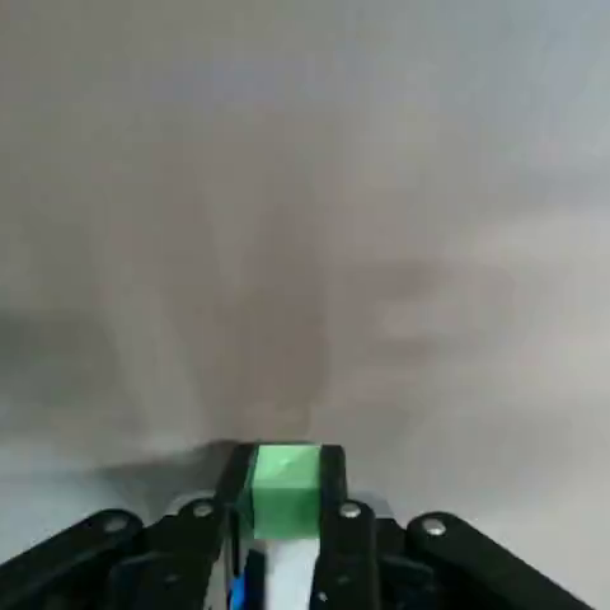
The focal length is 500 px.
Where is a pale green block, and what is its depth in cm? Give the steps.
Location: (285, 483)
Opposite edges: (285, 445), (285, 538)
Size in pixels = 538 - 445 = 93 px
Actual size ≈ 2.5 cm
Depth = focal length · actual size / size in pixels = 500 · 2.5 / 93 = 13.4 cm
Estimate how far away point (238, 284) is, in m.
0.143
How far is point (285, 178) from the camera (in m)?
0.134
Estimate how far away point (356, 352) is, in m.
0.156
